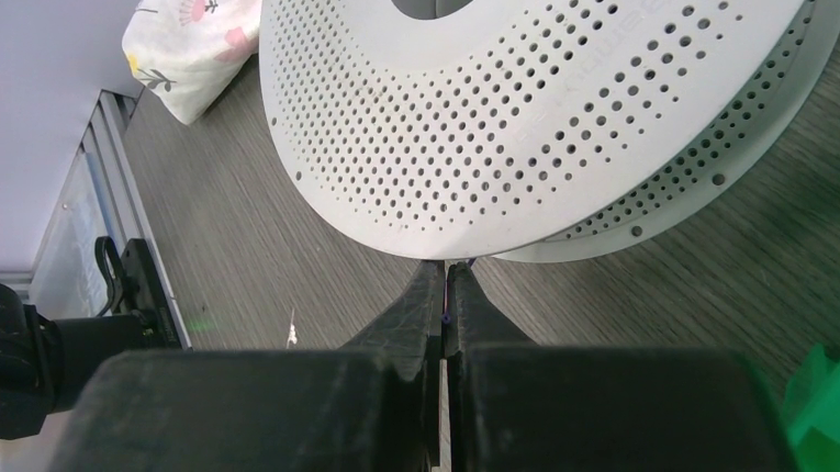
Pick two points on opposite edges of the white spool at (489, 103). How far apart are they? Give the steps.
Real span ~ 18.2 cm
Endpoints: (266, 103), (799, 103)
Span in pixels = 799 - 266 = 533 px
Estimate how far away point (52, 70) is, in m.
0.475
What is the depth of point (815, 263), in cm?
13.4
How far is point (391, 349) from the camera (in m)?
0.080
